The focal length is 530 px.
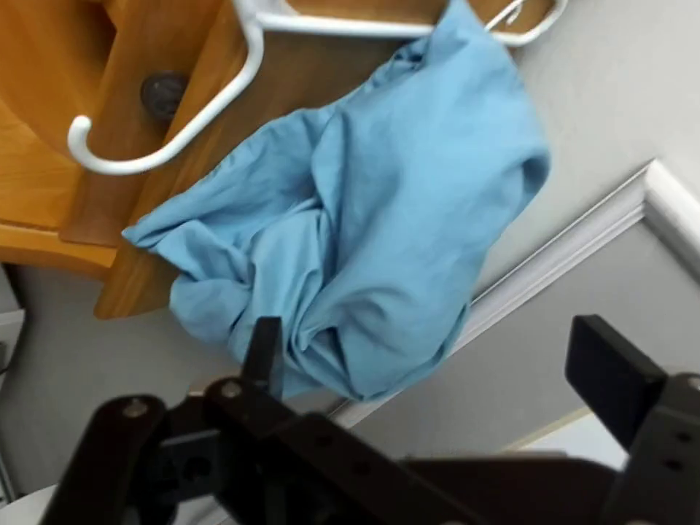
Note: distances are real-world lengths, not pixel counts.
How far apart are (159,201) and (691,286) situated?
35.1 cm

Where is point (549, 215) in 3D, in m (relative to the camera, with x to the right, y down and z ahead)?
(0.155, -0.037, 0.423)

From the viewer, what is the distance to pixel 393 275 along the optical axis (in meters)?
0.25

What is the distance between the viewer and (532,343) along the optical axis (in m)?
0.44

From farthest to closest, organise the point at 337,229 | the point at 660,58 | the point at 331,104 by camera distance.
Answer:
the point at 660,58 > the point at 331,104 > the point at 337,229

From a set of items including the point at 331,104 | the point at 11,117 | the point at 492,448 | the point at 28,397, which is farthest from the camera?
the point at 28,397

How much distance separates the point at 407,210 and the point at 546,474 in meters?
0.16

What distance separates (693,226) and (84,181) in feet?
1.29

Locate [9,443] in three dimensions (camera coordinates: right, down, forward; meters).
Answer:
(-0.984, 0.523, 1.504)

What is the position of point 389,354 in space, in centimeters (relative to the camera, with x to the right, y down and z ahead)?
(2.0, 4.7, 27.3)

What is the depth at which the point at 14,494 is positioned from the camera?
145.8cm

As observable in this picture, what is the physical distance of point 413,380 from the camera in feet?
0.95

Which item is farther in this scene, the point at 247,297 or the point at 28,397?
the point at 28,397

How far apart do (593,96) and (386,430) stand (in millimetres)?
362

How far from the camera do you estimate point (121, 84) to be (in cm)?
29.4

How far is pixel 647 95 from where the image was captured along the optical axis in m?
0.37

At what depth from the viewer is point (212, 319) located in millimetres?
297

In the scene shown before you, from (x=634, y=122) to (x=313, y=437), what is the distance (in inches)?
14.72

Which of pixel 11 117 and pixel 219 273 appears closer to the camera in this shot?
pixel 219 273

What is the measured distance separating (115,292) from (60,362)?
0.92 m

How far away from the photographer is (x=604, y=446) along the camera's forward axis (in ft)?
1.41

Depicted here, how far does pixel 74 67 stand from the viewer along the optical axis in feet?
1.56
